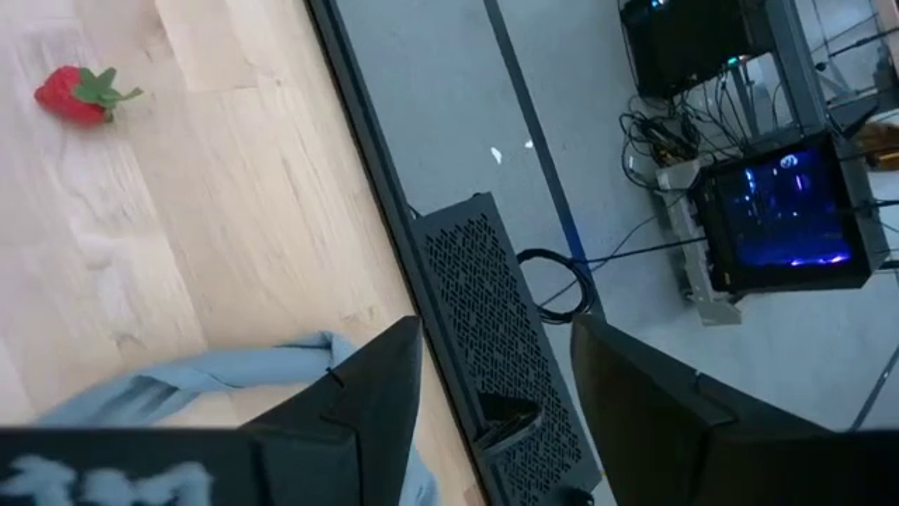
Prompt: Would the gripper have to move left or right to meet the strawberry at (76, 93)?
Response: Left, as far as I can tell.

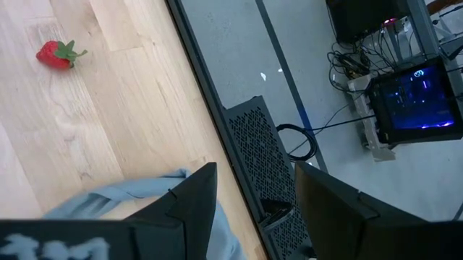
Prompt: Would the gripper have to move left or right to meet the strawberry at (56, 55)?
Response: Left, as far as I can tell.

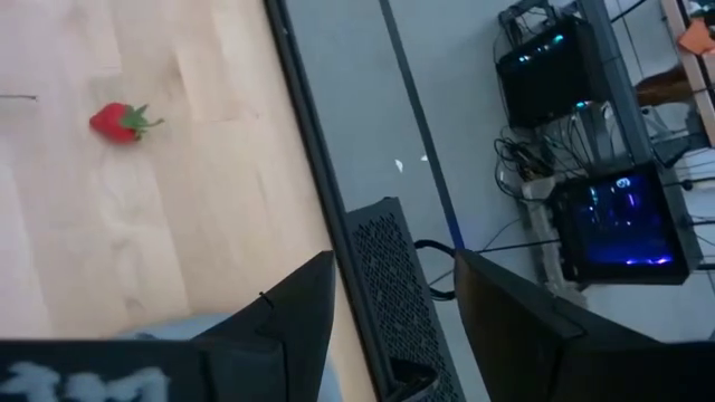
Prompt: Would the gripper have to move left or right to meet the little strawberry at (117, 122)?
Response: Left, as far as I can tell.

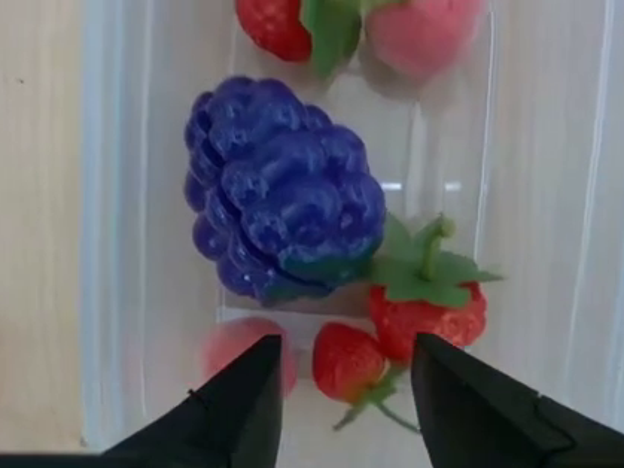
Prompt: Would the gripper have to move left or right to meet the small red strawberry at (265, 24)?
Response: Left, as far as I can tell.

